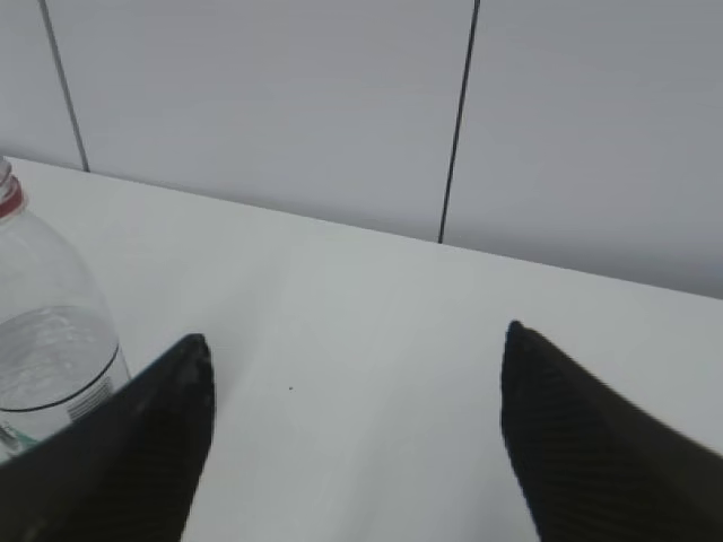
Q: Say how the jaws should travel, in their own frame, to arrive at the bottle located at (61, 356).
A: 12.4cm left, 6.5cm down and 10.1cm forward
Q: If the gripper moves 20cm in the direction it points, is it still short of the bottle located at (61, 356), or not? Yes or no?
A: no
